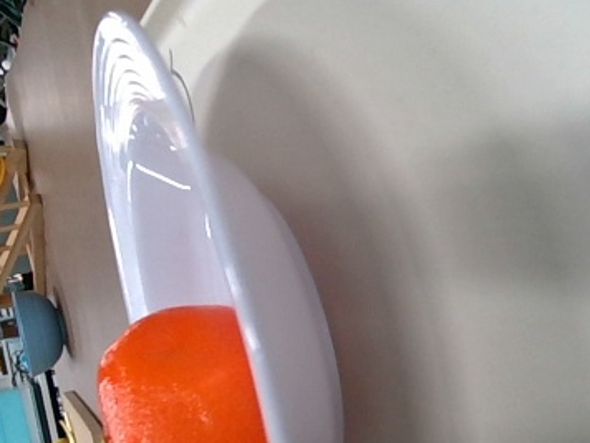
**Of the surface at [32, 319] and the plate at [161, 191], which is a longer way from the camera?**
surface at [32, 319]

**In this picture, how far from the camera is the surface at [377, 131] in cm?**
16.3

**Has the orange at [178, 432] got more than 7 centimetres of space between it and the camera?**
yes

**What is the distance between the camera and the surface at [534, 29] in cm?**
11.5

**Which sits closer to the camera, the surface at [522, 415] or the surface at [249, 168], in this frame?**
surface at [522, 415]

